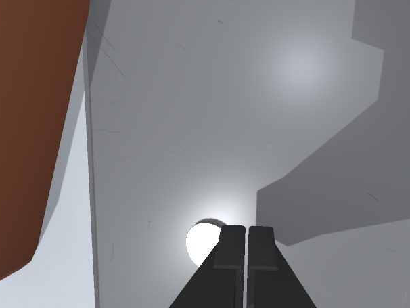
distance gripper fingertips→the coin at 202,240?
24 millimetres
